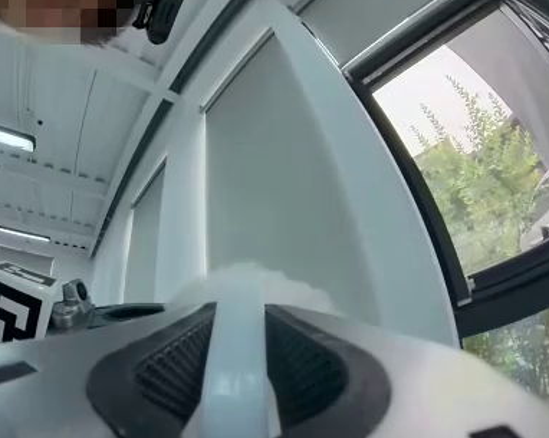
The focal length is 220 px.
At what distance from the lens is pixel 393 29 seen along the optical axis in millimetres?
495

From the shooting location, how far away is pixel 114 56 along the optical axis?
91.9cm

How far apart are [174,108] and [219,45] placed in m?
0.564

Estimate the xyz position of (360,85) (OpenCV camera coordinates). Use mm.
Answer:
(294, -433, 625)

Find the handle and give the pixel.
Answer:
[230,397]

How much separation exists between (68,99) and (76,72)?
293 mm

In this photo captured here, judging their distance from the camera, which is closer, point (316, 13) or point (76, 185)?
point (316, 13)

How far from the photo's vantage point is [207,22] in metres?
0.874

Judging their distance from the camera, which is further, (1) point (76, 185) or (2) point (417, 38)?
(1) point (76, 185)

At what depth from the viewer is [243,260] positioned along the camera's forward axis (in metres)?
0.779

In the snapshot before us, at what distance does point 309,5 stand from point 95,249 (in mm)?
4762

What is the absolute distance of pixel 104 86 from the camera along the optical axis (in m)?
1.143

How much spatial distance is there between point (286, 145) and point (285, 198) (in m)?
0.192

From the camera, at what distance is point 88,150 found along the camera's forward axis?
1.615 metres

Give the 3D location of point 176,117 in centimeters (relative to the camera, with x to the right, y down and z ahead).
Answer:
(-64.6, -67.3, 124.8)

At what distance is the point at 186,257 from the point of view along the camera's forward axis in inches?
35.32

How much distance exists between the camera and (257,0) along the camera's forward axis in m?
0.773

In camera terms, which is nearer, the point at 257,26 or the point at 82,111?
the point at 257,26
